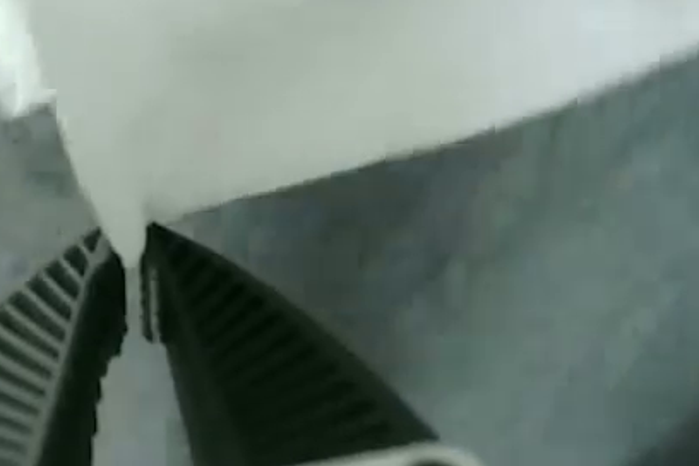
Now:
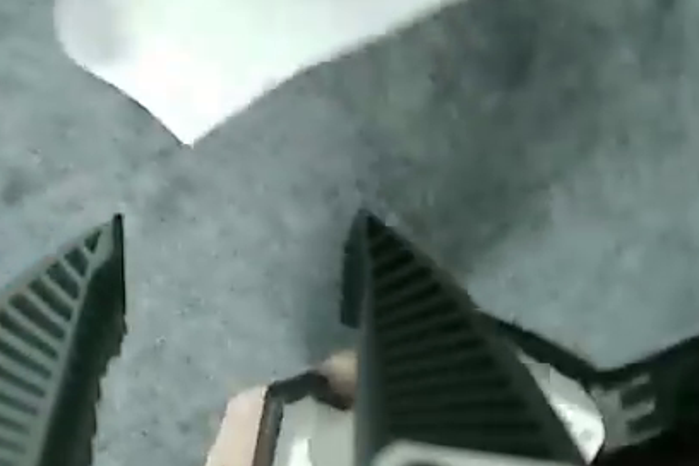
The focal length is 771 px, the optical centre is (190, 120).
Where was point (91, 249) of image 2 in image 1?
on the gripper
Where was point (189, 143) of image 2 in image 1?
hidden
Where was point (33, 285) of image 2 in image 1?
on the gripper
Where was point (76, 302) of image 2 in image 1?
on the gripper
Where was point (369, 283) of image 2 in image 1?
on the gripper
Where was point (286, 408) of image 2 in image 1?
out of view
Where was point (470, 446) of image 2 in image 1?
on the gripper
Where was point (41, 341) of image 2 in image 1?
on the gripper
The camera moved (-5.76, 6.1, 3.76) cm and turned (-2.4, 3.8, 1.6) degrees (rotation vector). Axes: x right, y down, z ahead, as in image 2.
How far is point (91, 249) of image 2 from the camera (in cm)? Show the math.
Same point in image 1: it moves with the camera, so can't triangulate
Depth ≈ 12.0 cm
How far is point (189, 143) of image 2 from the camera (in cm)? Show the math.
Same point in image 1: hidden, so can't triangulate
Depth ≈ 19.0 cm
